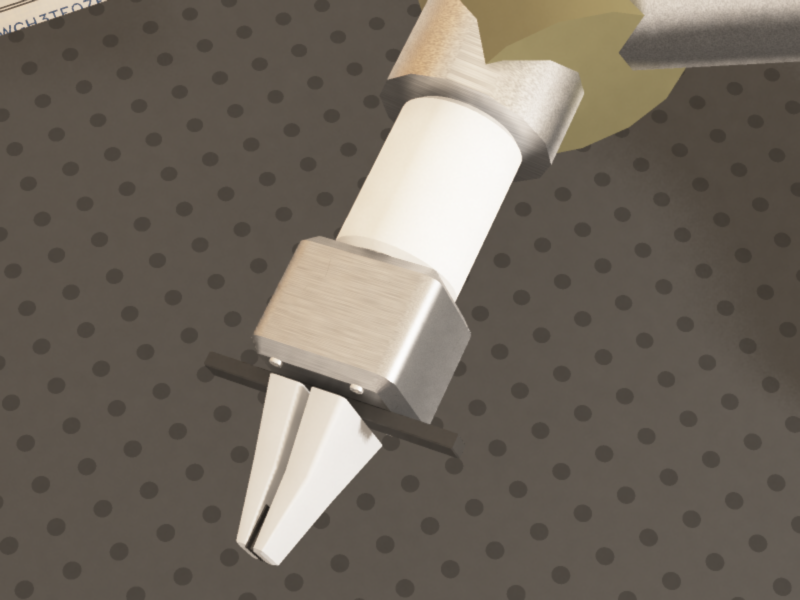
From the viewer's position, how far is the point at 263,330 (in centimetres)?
59.9

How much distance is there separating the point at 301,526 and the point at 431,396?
2.64 inches

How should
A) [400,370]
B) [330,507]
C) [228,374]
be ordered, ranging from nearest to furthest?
[400,370] → [228,374] → [330,507]

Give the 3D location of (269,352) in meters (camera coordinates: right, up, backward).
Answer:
(-0.047, -0.019, -0.598)

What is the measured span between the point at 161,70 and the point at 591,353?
259mm

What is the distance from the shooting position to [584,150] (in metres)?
0.815

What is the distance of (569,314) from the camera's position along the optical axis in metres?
0.774

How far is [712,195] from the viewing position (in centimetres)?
80.5

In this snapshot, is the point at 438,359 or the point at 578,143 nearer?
the point at 438,359

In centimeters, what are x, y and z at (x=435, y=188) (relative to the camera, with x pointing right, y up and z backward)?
(1.3, 4.1, -61.0)

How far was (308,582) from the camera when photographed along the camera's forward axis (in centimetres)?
71.3

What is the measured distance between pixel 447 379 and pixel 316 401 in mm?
58

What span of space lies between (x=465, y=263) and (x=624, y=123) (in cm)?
10.8

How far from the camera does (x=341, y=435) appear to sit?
1.931 feet

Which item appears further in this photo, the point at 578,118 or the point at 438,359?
the point at 578,118

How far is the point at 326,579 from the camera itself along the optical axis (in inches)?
28.10

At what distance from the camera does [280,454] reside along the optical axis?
58.8 centimetres

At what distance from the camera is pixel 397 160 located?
0.618 metres

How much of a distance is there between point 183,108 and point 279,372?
250 millimetres

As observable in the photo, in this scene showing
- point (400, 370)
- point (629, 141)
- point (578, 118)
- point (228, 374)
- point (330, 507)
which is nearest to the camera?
point (400, 370)

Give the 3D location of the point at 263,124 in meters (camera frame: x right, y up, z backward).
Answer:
(-0.067, 0.086, -0.818)

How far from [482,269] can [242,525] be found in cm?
23.9
